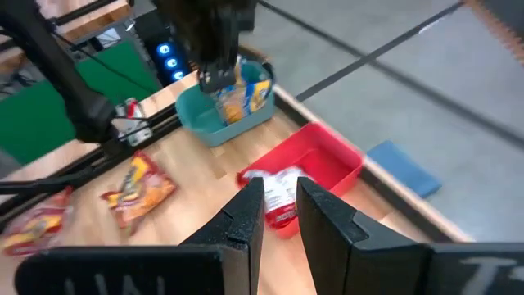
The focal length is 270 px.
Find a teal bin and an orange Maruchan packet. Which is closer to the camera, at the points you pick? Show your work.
Teal bin: at (199, 115), depth ~ 66.9 cm
Orange Maruchan packet: at (148, 185), depth ~ 52.3 cm
Depths: 52.3 < 66.9
Closer: orange Maruchan packet
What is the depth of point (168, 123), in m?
0.669
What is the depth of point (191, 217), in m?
0.501
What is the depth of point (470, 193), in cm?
124.2
